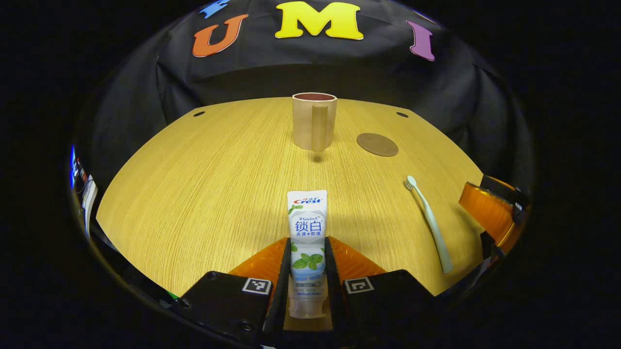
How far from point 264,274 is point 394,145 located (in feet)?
1.110

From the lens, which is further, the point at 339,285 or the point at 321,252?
the point at 321,252

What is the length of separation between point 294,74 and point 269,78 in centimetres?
10.5

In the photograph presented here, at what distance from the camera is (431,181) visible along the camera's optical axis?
21.9 cm

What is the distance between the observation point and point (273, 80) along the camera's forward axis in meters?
0.494

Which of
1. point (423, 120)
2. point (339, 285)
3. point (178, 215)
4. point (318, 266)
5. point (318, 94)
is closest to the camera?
point (339, 285)

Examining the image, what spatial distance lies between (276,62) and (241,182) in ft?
1.840

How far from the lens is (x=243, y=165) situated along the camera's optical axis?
9.37 inches

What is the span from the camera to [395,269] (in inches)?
4.75

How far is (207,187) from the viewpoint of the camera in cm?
19.7

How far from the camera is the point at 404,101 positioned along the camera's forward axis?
525mm

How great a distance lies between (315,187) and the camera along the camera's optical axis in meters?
0.208

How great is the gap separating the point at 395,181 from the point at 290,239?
18.4 centimetres

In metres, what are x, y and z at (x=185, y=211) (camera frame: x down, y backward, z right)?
(0.053, -0.162, -0.173)

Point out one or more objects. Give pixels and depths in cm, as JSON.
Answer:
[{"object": "wooden desktop", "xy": [203, 194], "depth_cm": 18.8}, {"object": "beige cup", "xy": [315, 121], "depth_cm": 19.6}, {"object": "round brown coaster", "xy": [377, 144], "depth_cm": 28.9}, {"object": "white toothpaste tube", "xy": [307, 228], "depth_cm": 13.0}]

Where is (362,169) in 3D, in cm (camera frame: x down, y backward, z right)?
(-1.5, -23.5, 8.4)

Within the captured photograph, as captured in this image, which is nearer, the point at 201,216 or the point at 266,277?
the point at 266,277

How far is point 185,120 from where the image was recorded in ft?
1.404
